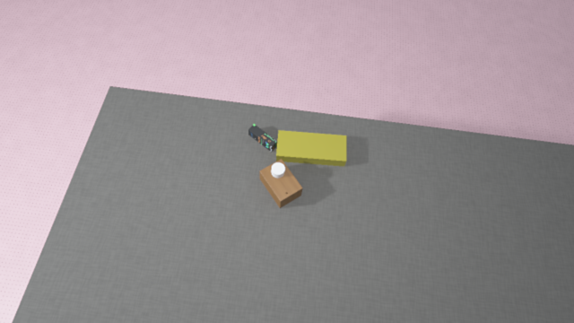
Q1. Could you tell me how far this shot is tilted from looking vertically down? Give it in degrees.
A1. 28

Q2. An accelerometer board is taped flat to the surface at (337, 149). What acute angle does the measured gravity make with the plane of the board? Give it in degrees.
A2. 90

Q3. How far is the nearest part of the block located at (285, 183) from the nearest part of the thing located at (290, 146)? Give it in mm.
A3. 13

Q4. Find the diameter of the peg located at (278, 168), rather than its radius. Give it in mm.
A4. 27

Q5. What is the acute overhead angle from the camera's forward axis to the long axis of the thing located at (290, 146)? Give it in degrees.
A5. 89

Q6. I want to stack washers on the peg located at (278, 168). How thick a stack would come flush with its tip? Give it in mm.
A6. 16

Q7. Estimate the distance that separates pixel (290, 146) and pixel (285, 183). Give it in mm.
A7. 93

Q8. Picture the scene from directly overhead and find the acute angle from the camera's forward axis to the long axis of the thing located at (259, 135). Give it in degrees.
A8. 55

